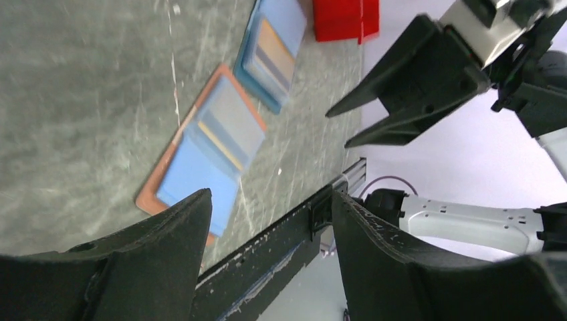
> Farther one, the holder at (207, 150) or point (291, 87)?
I'd go with point (291, 87).
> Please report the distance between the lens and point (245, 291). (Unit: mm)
The depth is 377 millimetres.
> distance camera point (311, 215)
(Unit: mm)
525 millimetres, roughly.
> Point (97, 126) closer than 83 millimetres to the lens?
No.
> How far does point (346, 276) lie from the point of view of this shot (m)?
It's 0.113 metres away.
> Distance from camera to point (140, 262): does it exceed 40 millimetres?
Yes.
